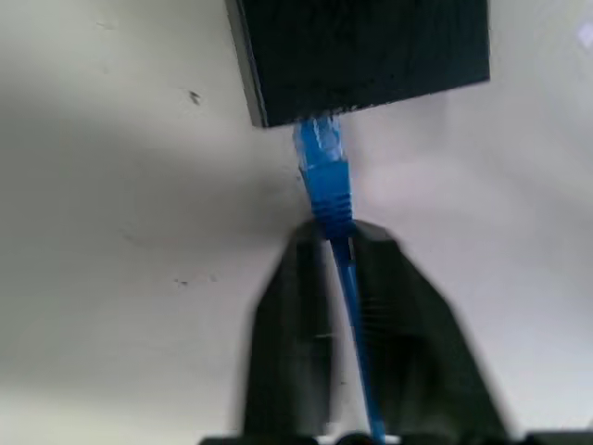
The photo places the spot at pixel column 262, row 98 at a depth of 3 in.
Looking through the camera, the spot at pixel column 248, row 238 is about 4 in away.
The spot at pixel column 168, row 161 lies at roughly 4 in from the camera.
